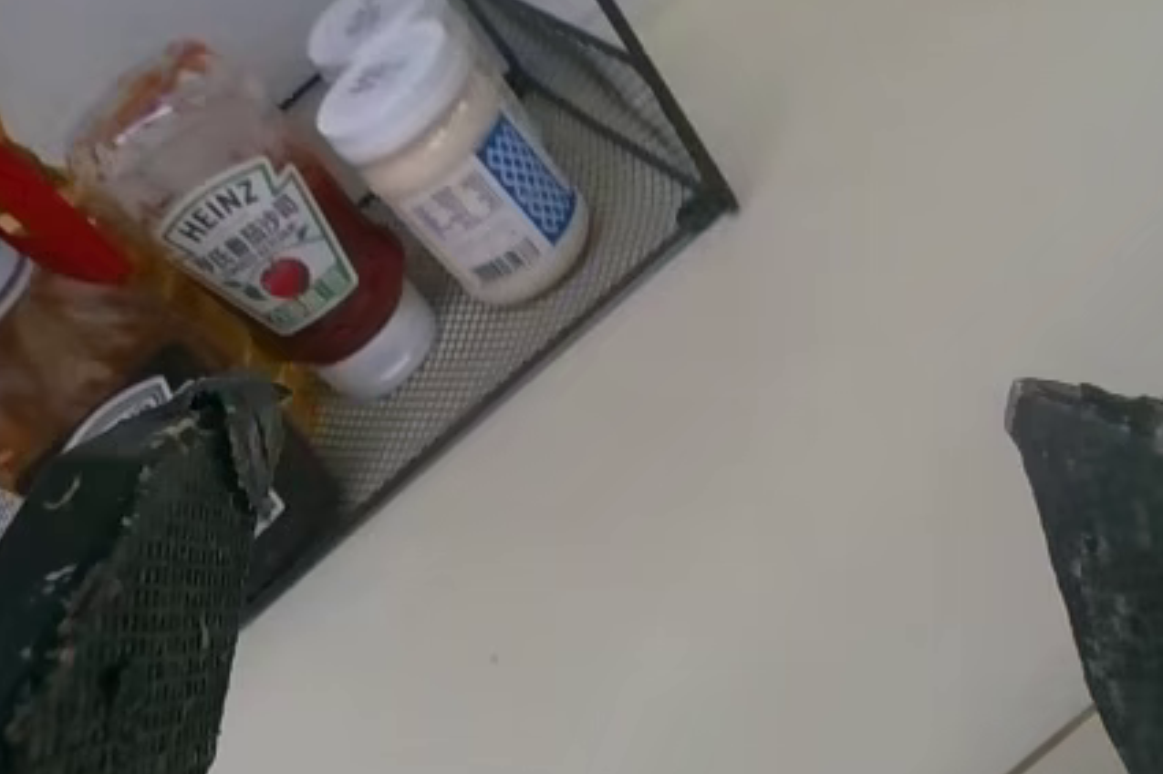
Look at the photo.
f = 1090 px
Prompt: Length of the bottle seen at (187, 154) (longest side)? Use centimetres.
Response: Roughly 15.2 cm.

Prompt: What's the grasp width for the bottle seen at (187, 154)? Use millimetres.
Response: Roughly 64 mm.

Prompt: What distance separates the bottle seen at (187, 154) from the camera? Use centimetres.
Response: Roughly 38.1 cm.

